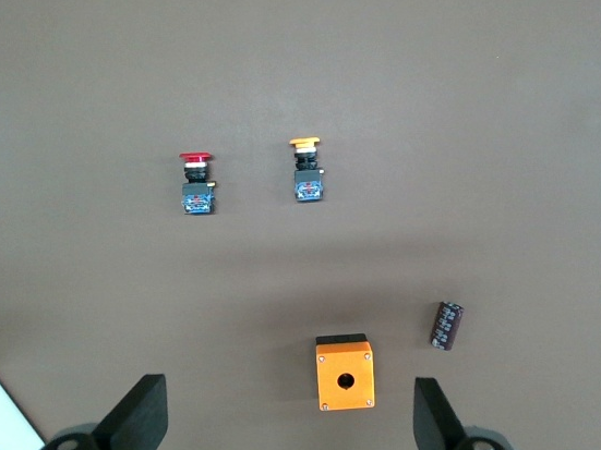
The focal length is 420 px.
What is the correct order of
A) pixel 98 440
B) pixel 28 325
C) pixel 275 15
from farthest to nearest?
pixel 28 325 → pixel 275 15 → pixel 98 440

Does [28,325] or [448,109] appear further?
[28,325]

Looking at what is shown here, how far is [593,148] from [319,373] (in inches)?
18.89

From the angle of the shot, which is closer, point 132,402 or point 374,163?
point 132,402

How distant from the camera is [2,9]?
550mm

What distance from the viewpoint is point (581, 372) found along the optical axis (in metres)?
0.592

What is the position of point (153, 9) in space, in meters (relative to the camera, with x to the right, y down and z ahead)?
(-0.186, -0.273, 0.547)

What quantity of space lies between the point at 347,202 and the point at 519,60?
0.967 feet

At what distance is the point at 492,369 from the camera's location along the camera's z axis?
594 mm

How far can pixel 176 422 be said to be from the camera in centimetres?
61.0

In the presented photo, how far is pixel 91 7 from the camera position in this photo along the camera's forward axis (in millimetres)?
548

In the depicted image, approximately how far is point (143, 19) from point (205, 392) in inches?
20.06

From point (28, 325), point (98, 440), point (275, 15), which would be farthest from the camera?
point (28, 325)

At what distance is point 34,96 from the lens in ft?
1.843

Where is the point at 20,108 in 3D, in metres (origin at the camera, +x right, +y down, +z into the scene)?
(-0.362, -0.151, 0.564)

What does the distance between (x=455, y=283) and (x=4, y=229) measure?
0.619 meters

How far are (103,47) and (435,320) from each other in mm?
573

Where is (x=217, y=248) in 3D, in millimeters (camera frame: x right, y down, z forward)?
(-112, 33, 581)

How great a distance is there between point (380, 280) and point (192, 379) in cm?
30.2

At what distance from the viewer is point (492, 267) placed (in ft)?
1.892

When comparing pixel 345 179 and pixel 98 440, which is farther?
pixel 345 179

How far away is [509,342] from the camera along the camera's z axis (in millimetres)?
589

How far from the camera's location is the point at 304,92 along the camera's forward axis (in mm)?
555
